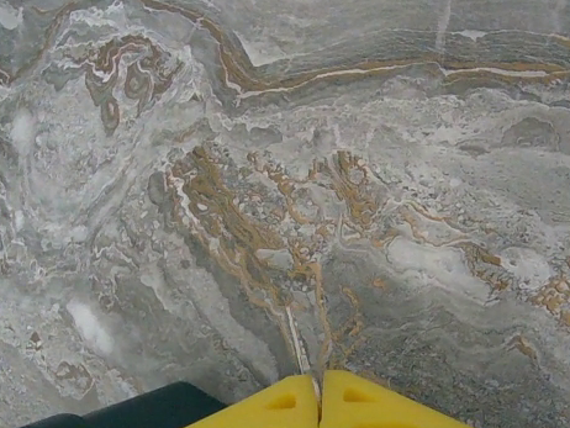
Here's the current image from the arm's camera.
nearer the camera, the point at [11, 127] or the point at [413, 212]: point at [413, 212]
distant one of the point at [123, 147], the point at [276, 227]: point at [123, 147]
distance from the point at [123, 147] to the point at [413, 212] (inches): 5.5
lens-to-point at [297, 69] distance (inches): 8.0
